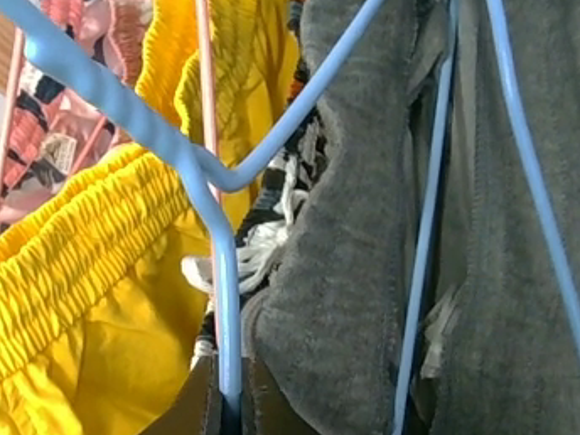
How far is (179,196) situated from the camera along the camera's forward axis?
34.6cm

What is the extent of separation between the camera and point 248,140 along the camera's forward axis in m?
0.40

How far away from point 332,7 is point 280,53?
0.743 feet

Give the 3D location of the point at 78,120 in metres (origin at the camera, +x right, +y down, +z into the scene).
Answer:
(-0.130, -0.059, 0.406)

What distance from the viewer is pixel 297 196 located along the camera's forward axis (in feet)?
0.88

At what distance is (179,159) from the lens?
121mm

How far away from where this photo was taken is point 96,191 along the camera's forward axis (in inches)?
12.05

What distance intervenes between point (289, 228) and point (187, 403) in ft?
0.50

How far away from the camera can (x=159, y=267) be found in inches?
13.52

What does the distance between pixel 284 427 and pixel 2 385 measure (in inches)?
8.27

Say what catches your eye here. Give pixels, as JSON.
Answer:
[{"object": "grey shorts", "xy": [356, 258]}, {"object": "blue hanger", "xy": [132, 110]}]

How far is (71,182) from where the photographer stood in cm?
31.5

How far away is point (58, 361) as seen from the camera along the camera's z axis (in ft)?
0.95

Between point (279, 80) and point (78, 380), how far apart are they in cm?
22.9

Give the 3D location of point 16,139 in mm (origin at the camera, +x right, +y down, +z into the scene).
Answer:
(-154, -44, 367)

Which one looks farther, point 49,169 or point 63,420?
point 49,169
